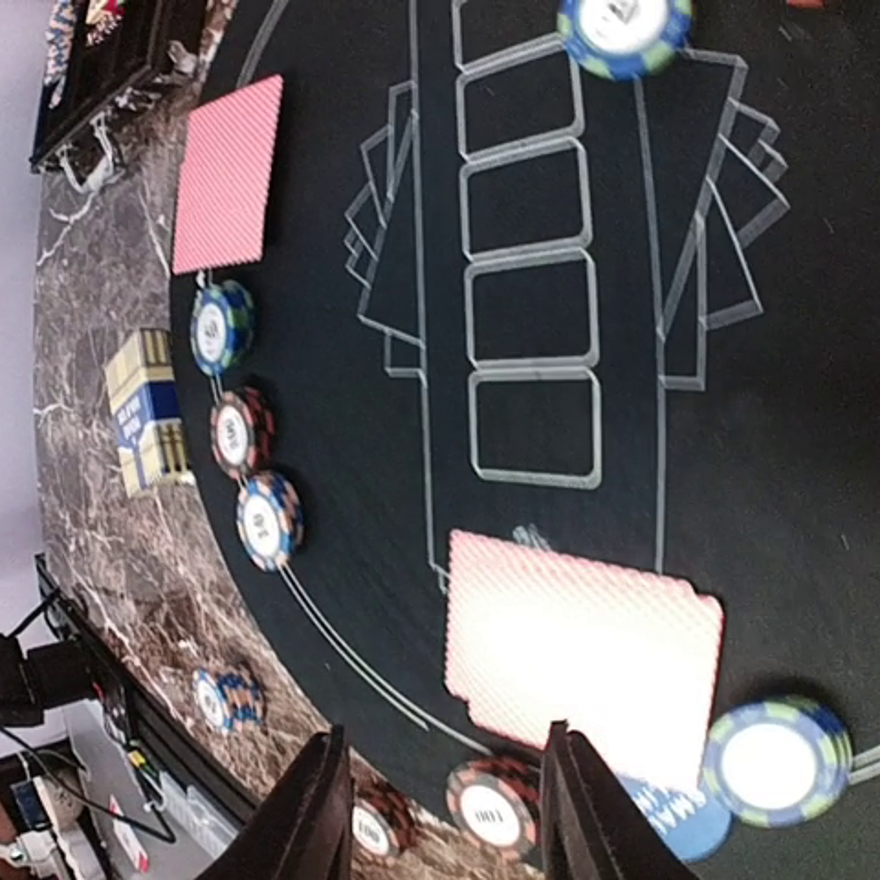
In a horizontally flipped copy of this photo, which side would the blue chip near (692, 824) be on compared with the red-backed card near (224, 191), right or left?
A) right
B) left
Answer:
B
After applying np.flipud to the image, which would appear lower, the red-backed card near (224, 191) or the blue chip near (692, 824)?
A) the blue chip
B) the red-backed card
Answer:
B
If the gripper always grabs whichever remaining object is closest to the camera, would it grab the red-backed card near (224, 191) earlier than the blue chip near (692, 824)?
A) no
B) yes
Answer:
A
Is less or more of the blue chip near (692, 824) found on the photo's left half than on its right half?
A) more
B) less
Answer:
B
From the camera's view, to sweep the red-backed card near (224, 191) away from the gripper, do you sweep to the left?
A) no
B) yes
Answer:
B
